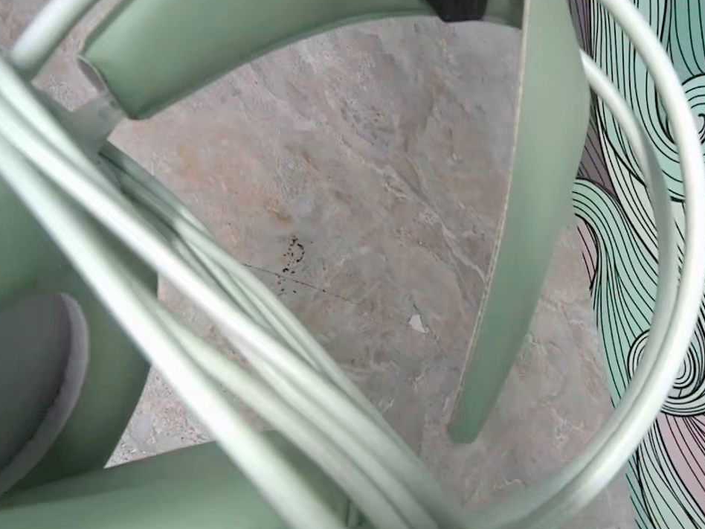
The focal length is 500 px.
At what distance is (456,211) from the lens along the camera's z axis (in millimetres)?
567

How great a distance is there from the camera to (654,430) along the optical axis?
2.043 ft

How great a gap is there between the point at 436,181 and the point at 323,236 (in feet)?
0.505

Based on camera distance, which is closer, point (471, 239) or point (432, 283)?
point (432, 283)

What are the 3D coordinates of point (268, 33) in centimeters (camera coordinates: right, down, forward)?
(-2.0, -5.9, 15.0)

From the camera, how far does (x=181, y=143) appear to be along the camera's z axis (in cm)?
44.3

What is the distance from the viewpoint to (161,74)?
0.146 m

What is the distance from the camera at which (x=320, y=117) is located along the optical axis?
50.4cm

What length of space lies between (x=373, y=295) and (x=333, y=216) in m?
0.080

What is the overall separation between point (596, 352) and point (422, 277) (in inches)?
12.24

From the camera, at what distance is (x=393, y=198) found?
1.739 ft

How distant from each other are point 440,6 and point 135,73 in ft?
0.277

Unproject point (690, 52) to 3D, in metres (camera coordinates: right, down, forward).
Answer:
(0.412, -0.247, 0.538)

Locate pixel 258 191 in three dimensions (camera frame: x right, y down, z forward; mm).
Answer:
(-71, -57, 465)

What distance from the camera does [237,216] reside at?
453mm

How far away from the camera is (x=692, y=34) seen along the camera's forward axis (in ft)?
1.751

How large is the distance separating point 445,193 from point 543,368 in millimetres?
243

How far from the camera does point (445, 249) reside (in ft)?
1.811

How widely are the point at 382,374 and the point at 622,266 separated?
0.391m
